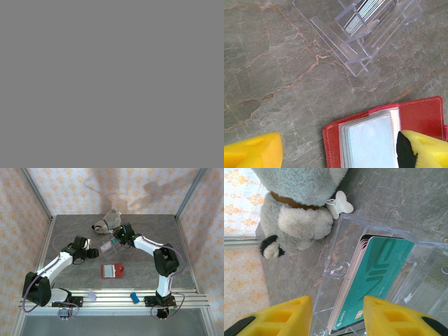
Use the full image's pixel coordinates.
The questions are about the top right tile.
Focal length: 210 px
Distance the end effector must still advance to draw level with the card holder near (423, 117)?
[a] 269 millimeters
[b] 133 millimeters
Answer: b
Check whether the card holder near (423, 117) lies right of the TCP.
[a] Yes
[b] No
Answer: a
